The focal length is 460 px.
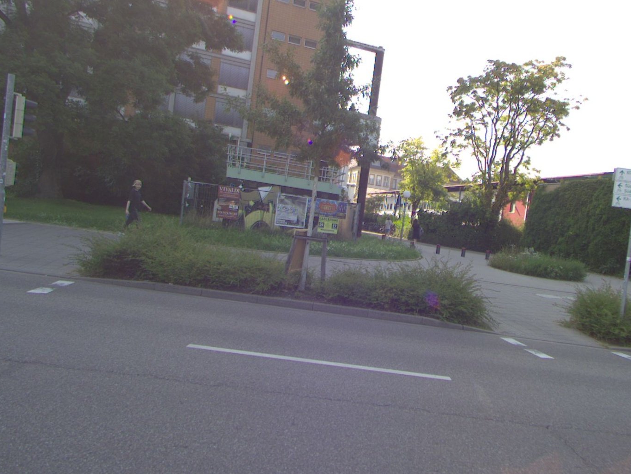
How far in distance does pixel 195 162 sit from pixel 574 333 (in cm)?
2180

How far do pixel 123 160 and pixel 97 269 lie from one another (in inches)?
649

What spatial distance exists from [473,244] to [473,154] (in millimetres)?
10062

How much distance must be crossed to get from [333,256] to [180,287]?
815 centimetres

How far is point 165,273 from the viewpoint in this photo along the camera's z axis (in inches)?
341

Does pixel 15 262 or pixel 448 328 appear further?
pixel 15 262

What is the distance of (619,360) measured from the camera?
706cm

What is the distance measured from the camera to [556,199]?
30980 millimetres

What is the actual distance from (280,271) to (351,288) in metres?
1.49

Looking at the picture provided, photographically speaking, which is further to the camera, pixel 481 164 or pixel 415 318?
pixel 481 164

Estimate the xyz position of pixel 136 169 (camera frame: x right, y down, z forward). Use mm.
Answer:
(-9106, -3328, 24852)

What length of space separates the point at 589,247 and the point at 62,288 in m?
27.9

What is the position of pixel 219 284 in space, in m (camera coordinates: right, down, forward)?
(-1.83, 0.89, 9.12)

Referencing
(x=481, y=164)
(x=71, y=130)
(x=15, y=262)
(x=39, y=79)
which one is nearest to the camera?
(x=15, y=262)

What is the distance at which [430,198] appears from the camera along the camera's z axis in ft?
163

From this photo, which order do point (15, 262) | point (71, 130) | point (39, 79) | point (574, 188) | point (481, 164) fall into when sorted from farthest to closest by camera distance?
point (481, 164) > point (574, 188) > point (71, 130) > point (39, 79) > point (15, 262)

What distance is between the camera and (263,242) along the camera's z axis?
1609cm

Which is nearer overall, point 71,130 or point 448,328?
point 448,328

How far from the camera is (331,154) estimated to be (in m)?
9.13

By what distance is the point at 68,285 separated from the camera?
8281mm

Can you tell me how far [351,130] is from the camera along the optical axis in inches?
341

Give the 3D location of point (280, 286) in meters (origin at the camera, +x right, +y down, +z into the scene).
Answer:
(-0.65, 0.93, 9.00)

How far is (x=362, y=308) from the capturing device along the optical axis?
8.64m
